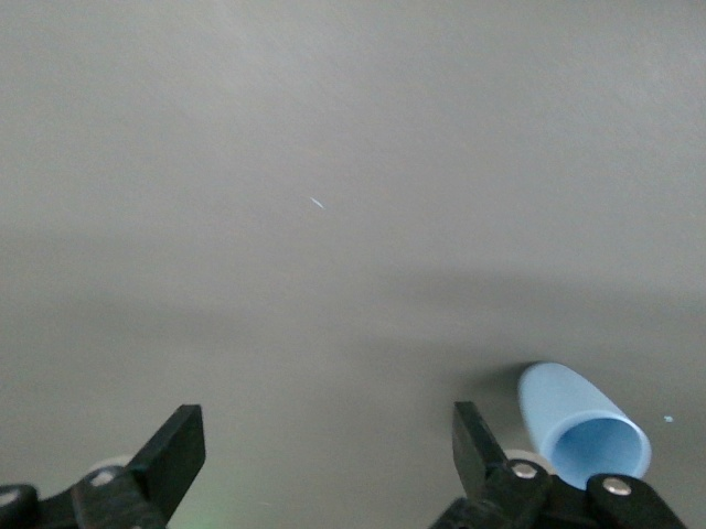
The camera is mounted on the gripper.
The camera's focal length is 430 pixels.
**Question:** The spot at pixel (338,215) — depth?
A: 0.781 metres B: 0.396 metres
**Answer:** B

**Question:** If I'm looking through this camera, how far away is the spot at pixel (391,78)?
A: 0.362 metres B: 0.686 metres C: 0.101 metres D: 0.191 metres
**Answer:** A

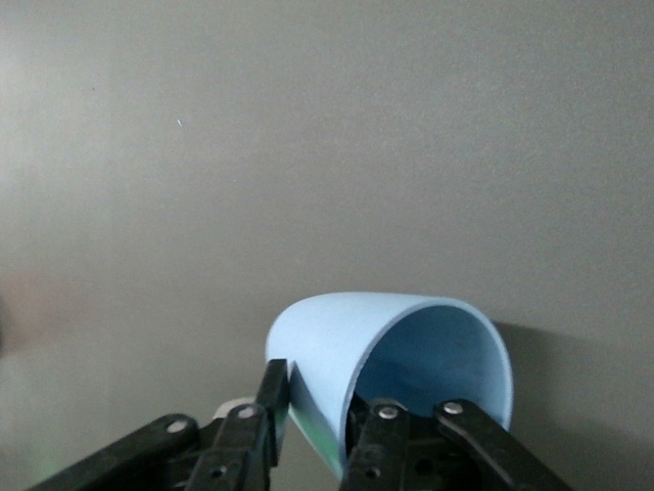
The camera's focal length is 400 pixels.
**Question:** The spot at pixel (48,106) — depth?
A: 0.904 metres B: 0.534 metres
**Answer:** B

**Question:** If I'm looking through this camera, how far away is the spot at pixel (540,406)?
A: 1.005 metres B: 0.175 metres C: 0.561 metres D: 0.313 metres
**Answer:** B

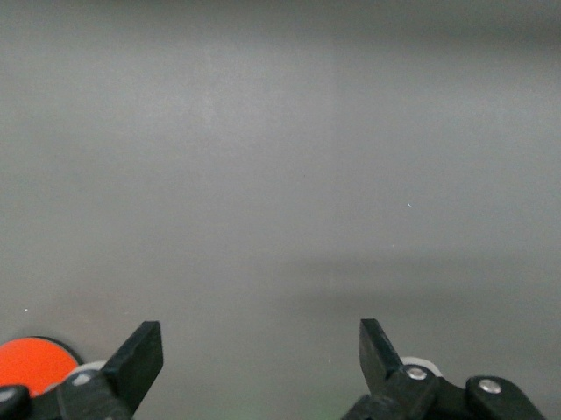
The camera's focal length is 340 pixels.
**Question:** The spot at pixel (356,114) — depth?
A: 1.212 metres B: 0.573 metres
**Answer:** B

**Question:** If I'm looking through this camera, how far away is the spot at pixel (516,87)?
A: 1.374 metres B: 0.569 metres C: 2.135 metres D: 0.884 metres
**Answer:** B

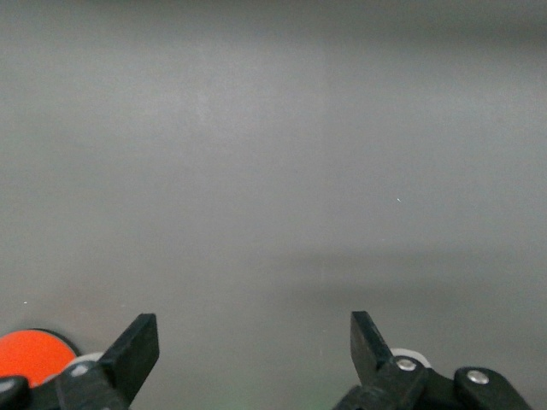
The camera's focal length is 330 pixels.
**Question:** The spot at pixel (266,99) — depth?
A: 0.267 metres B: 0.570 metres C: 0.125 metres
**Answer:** B

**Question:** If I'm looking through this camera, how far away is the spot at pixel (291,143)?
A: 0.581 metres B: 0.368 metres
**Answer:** A

